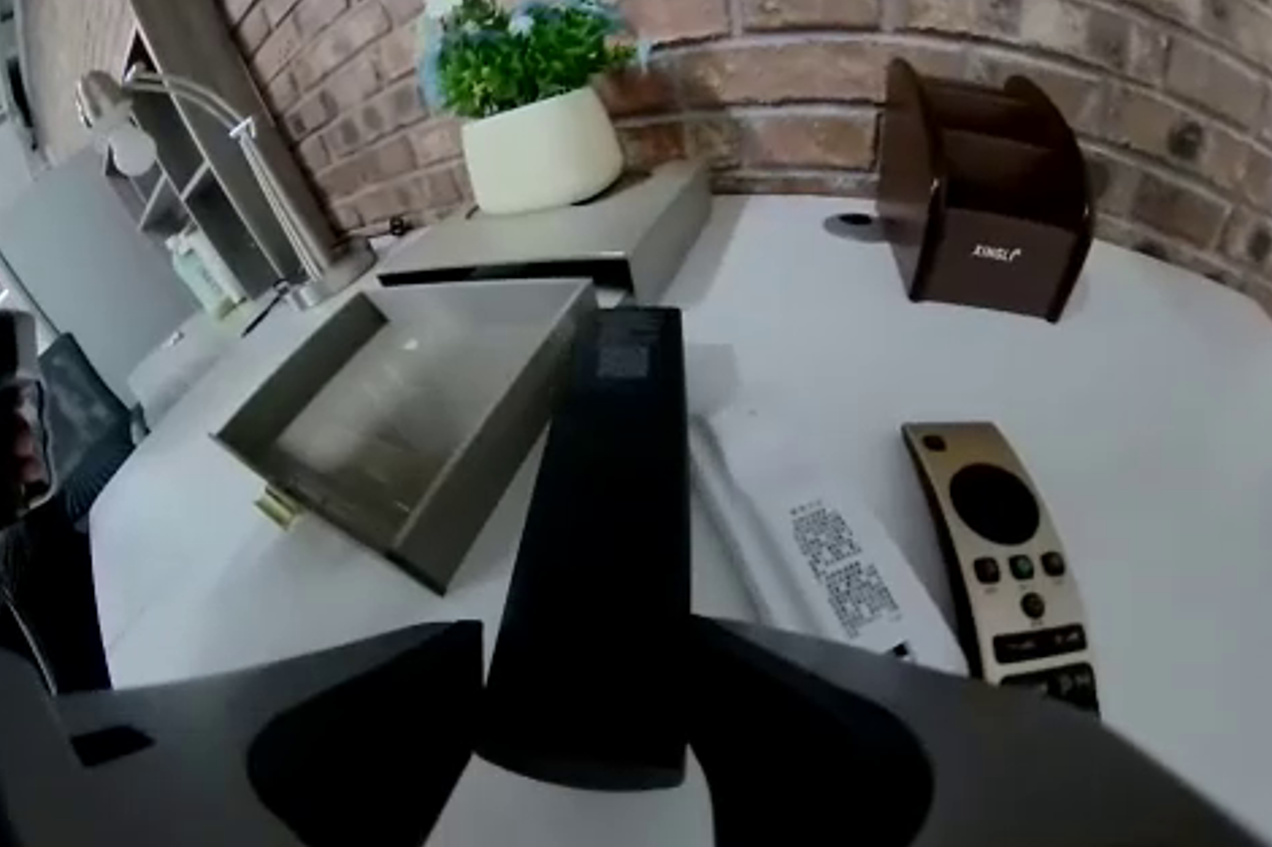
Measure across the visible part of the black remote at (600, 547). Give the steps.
Physical size ~ 4.3 cm
Endpoints: (520, 543), (687, 552)
Apparent size = sqrt((687 - 520)**2 + (552 - 543)**2) = 167 px
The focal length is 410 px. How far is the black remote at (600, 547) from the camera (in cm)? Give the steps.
Depth = focal length * physical size / apparent size = 410 * 4.3 / 167 = 10.6 cm
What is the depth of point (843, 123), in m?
0.264
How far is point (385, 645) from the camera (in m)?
0.070
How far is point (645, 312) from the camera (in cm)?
15.4
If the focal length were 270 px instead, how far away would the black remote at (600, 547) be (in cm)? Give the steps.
Depth = focal length * physical size / apparent size = 270 * 4.3 / 167 = 7.0 cm
